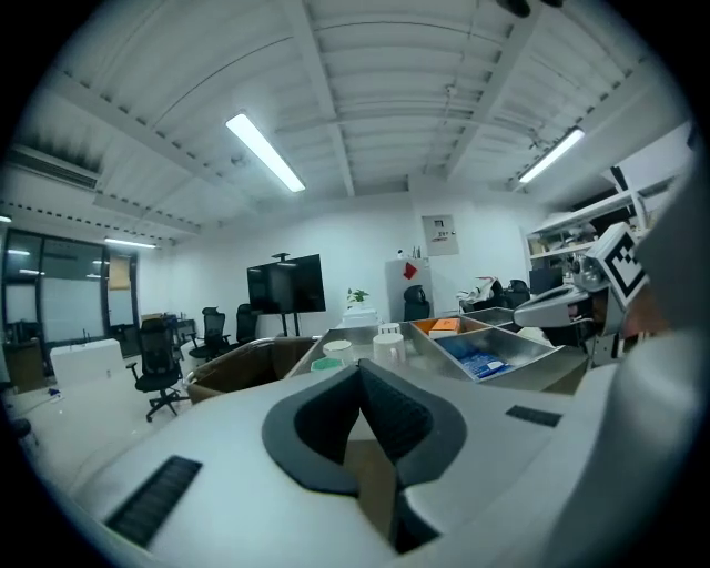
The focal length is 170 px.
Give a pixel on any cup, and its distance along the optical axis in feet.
(325, 363), 1.1 ft
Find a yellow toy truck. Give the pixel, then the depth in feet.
I don't see the yellow toy truck anywhere in the frame.
